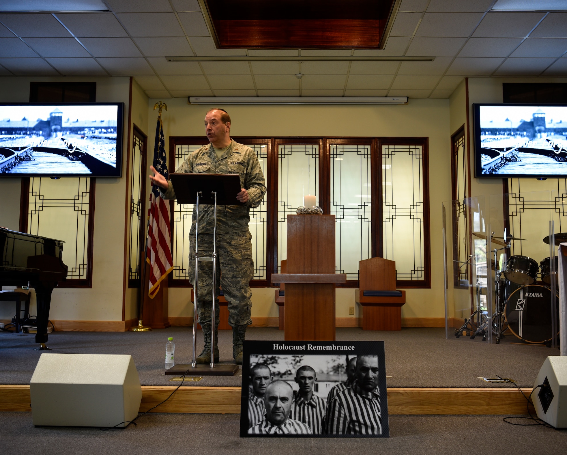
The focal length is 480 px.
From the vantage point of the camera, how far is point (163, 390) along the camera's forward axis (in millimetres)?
2612

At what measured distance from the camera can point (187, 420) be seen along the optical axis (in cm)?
249

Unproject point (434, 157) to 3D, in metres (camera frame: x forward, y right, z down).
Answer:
(6.75, 2.13, -0.98)

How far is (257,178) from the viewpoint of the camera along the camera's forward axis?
10.7 feet

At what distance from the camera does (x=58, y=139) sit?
599 centimetres

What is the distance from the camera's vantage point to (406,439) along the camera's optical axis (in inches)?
86.5

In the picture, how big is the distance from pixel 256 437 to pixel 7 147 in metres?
5.38

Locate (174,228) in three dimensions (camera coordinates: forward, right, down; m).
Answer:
(6.72, -1.53, 0.01)

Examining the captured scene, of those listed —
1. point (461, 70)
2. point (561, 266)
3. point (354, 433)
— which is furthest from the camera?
point (461, 70)

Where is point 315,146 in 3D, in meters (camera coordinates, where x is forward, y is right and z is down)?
(6.79, 0.45, -1.15)

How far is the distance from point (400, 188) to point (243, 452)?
528cm

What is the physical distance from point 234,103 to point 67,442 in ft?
17.6

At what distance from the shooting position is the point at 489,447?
209cm

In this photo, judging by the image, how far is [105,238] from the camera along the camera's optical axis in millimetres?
6022

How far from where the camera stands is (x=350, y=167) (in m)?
6.76

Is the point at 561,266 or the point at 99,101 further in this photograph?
the point at 99,101

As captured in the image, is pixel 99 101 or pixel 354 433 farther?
pixel 99 101

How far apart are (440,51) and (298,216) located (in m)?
3.22

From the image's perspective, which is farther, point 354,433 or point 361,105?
point 361,105

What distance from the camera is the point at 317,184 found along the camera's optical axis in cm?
675

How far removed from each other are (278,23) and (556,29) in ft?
9.51

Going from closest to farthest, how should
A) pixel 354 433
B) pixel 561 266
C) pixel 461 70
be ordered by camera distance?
pixel 354 433 < pixel 561 266 < pixel 461 70

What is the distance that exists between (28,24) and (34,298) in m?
3.17
